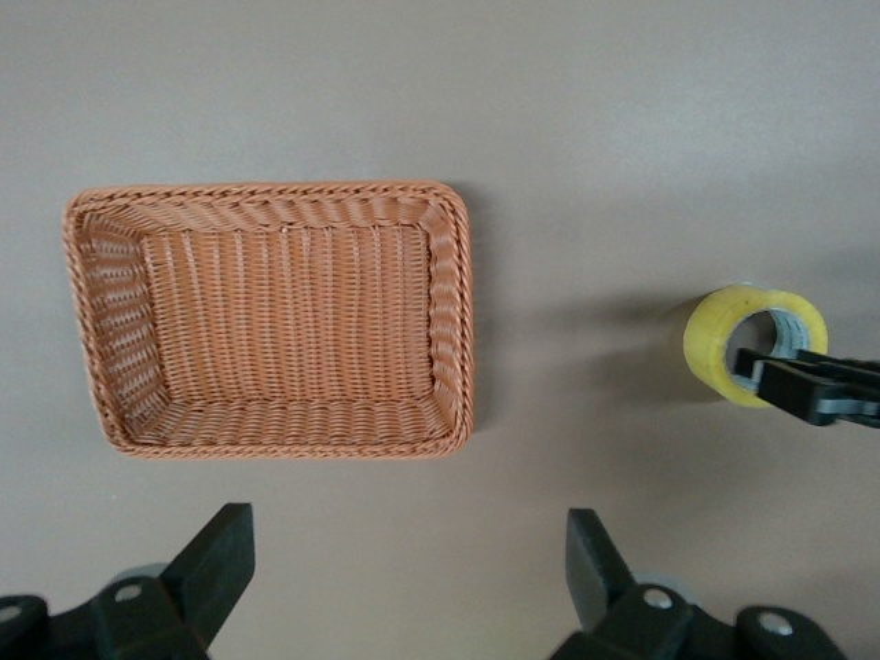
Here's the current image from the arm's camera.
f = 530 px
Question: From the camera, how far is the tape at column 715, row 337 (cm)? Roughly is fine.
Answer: I'd say 48 centimeters.

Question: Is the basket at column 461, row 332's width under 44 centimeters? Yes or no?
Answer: yes

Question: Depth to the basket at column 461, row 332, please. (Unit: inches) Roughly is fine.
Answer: Approximately 18 inches.

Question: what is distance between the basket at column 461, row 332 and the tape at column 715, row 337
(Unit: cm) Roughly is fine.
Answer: Approximately 23 centimeters.

